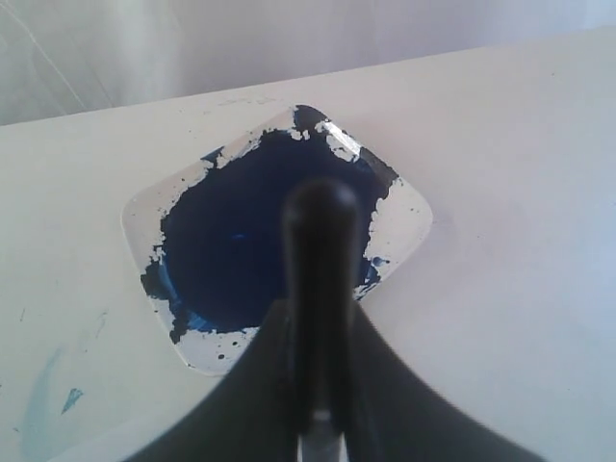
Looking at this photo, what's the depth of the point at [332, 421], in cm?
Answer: ~10.4 cm.
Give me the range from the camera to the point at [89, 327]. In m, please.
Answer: ~0.427 m.
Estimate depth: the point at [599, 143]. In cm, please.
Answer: ~44.6 cm.
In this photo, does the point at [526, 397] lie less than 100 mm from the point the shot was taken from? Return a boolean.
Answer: False
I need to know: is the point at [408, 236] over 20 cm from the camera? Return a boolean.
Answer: True
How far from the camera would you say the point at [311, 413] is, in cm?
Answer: ~10.4 cm.
